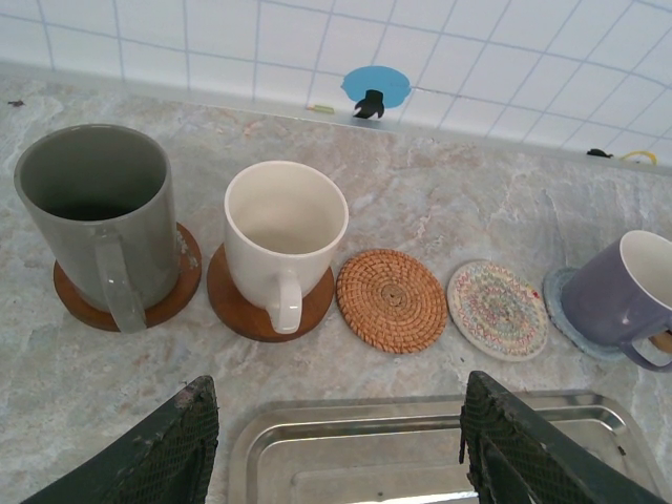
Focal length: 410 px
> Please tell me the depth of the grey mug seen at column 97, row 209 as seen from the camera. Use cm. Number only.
29.5
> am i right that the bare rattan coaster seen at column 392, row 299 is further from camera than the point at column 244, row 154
No
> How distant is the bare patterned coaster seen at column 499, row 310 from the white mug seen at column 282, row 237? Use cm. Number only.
22.3
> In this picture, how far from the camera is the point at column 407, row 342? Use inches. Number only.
14.1
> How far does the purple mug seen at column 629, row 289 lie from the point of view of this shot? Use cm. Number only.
34.6
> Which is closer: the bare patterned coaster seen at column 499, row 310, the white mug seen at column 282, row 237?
white mug
